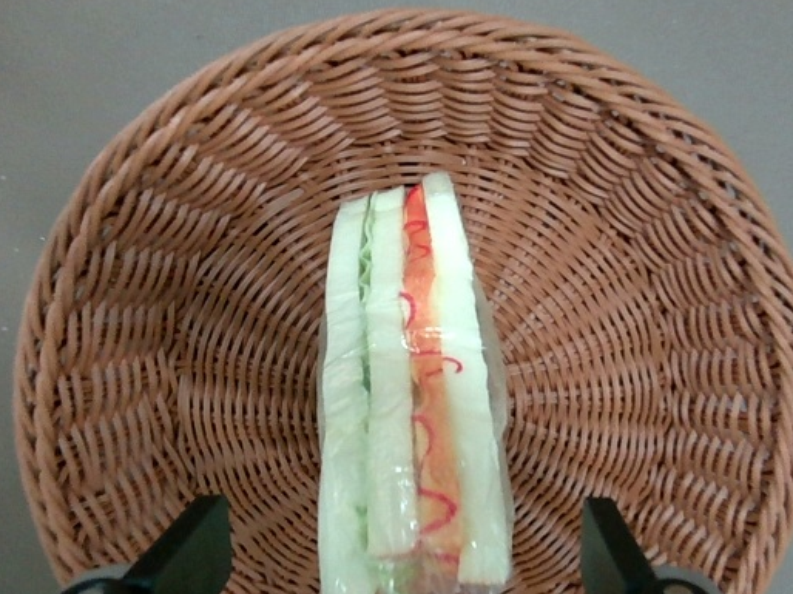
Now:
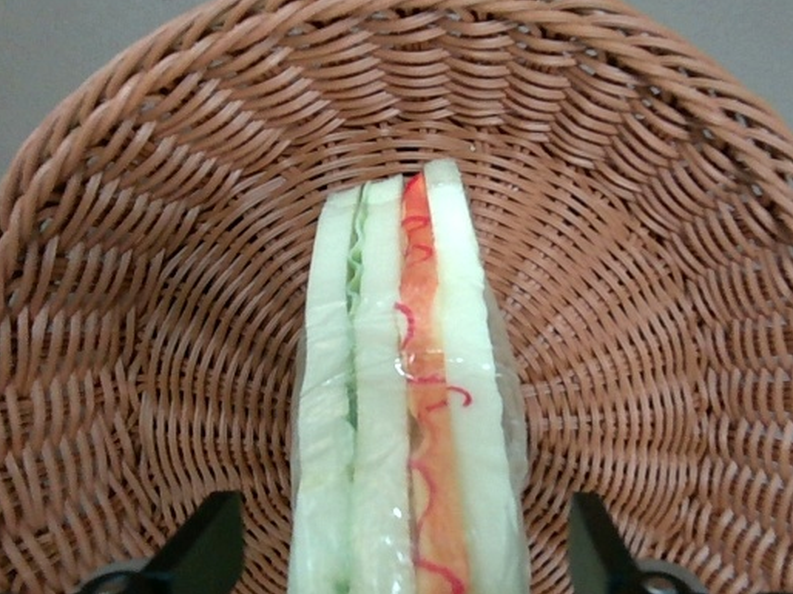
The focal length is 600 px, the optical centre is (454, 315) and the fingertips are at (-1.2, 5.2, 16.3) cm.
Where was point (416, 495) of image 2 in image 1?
[418, 442]
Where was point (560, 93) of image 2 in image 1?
[536, 116]
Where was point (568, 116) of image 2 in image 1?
[544, 135]
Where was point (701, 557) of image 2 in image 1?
[667, 515]
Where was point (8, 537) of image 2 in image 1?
[74, 496]
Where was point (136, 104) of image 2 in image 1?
[184, 130]
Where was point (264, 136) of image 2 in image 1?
[286, 154]
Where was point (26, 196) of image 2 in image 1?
[94, 207]
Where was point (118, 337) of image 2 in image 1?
[160, 327]
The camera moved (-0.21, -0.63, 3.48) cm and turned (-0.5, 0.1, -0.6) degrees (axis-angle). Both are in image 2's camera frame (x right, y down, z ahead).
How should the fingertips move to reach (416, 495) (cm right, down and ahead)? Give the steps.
Match in image 1: (418, 442)
Lens distortion: small
Without the rotation = (418, 442) rotated by (0.5, -0.1, 0.6) degrees = (416, 436)
Parallax in y = 436 - 495 = -59 px
Pixels from centre = 436 - 315 = 121 px
Depth = (focal length * move down - pixels from centre * move ahead) / parallax = (600 * (-0.63) - 121 * 3.48) / (-59) = (-378 - 421.08) / (-59) = -799.08 / (-59) = 13.5 cm
Right of the camera = (x - centre x) * depth / focal length = (416 - 454) * 13.5 / 600 = -0.9 cm
Down from the camera = (y - centre y) * depth / focal length = (495 - 315) * 13.5 / 600 = 4.0 cm
From the fingertips = (right, down, depth) - fingertips = (-0.9, 4.0, 13.5) - (-1.2, 5.2, 16.3) = (0.3, -1.2, -2.8) cm
Is that point where the fingertips would close? maybe
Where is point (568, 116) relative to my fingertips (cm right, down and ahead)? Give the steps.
Match in image 1: (544, 135)
Lens distortion: small
Without the rotation = (544, 135) rotated by (0.5, -0.1, 0.6) degrees = (545, 130)
Parallax in x = 545 - 568 = -23 px
Pixels from centre = 545 - 454 = 91 px
Depth = (focal length * move right - pixels from centre * move ahead) / parallax = (600 * (-0.21) - 91 * 3.48) / (-23) = (-126 - 316.68) / (-23) = -442.68 / (-23) = 19.2 cm
Right of the camera = (x - centre x) * depth / focal length = (568 - 454) * 19.2 / 600 = 3.6 cm
Down from the camera = (y - centre y) * depth / focal length = (116 - 315) * 19.2 / 600 = -6.4 cm
From the fingertips = (right, down, depth) - fingertips = (3.6, -6.4, 19.2) - (-1.2, 5.2, 16.3) = (4.8, -11.6, 2.9) cm
Is that point where the fingertips would close? no
